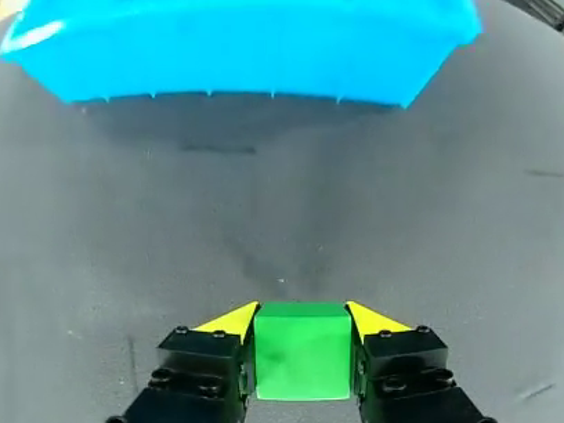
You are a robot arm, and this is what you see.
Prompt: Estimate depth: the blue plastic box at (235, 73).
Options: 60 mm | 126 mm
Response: 126 mm

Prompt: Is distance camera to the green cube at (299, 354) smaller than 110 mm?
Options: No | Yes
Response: Yes

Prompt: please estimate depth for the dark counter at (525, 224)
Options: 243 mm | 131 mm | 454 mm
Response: 131 mm

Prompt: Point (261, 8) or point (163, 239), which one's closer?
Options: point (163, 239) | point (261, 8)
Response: point (261, 8)

